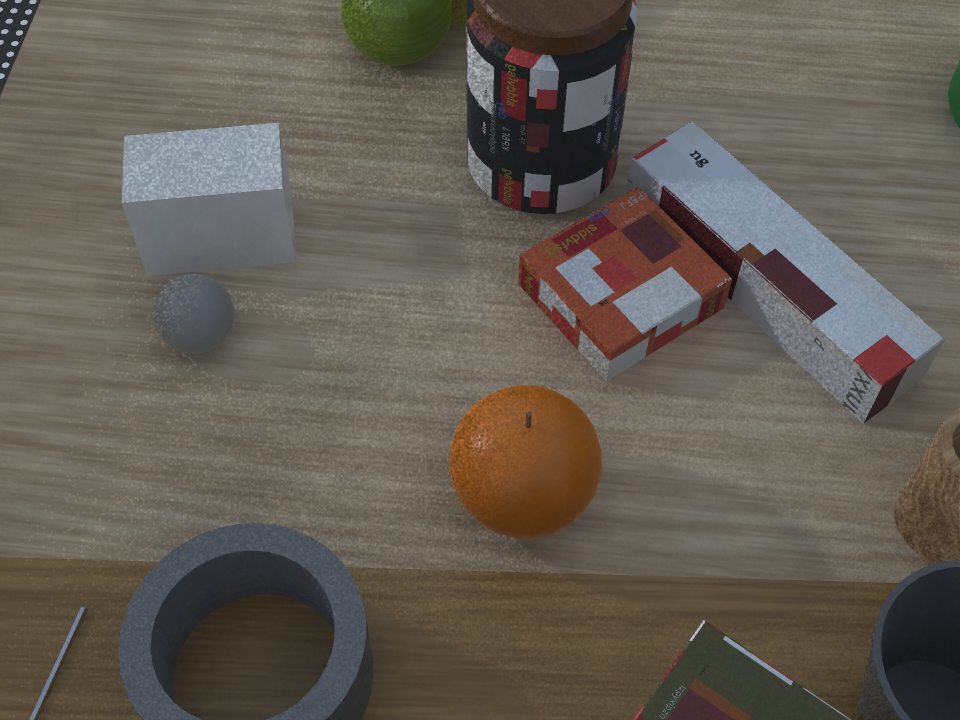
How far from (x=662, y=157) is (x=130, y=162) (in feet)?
0.92

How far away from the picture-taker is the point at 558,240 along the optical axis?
679mm

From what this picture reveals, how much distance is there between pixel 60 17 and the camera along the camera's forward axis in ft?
2.65

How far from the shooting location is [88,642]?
58.5 cm

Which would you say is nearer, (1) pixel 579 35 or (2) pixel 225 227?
(1) pixel 579 35

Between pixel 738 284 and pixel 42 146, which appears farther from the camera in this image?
pixel 42 146

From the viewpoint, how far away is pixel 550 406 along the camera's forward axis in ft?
1.91

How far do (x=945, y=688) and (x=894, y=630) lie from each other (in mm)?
50

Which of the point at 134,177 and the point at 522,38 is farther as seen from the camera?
the point at 134,177

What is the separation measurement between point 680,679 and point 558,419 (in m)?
0.18

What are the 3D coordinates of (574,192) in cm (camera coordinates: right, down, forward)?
(5.2, -9.1, 70.6)

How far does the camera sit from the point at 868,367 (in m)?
0.62

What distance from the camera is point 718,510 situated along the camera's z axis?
62.4 cm

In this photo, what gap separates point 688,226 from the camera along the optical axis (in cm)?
68.7

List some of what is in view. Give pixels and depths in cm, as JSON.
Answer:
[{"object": "box", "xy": [623, 282], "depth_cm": 66.4}, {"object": "block", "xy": [209, 198], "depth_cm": 65.3}]

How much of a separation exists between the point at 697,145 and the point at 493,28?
14.3cm

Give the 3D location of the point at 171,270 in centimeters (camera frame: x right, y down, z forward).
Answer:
(-16.6, -4.8, 69.8)

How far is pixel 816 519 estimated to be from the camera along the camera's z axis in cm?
62.2
